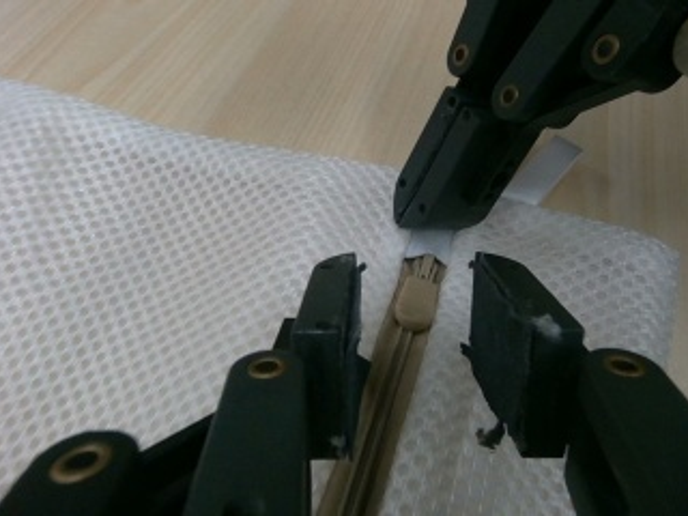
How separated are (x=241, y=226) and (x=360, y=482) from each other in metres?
0.080

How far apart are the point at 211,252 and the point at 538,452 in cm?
10.6

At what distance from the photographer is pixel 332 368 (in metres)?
0.074

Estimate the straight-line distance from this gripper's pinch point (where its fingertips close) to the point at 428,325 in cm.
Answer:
1.6

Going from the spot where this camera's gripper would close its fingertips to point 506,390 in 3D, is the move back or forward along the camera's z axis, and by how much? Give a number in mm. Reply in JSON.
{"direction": "back", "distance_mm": 39}

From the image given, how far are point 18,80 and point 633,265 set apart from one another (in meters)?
0.223

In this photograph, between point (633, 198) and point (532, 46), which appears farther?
point (633, 198)

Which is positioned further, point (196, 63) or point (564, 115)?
point (196, 63)

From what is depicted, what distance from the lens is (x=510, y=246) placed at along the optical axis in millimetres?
133

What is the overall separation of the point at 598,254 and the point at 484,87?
5.7 centimetres

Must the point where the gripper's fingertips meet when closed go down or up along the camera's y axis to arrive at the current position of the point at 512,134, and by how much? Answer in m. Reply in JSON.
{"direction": "up", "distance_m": 0.037}

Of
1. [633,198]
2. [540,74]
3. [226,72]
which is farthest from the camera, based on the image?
[226,72]

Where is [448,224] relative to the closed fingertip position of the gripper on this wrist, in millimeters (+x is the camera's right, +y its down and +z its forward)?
(11, -17, 17)

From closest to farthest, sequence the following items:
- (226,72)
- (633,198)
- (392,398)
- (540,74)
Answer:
(540,74), (392,398), (633,198), (226,72)

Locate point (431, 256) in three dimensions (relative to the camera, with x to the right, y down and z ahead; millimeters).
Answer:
(25, 0, 132)

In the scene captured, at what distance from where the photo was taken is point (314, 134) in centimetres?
16.9

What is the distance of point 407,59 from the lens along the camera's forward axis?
0.189 m

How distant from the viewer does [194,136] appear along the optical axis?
0.535 ft

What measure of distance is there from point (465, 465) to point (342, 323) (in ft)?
0.182

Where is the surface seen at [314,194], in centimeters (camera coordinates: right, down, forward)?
(-0.9, -2.0, 14.8)

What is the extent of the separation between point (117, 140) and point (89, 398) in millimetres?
86

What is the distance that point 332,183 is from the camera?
0.488 ft

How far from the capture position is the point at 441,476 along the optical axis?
10.6cm

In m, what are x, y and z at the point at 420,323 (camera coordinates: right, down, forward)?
(0.020, 0.017, 0.123)

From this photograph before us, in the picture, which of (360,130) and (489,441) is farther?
(360,130)

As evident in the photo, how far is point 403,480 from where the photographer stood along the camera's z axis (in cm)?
10.6

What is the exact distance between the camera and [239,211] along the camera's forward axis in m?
0.148
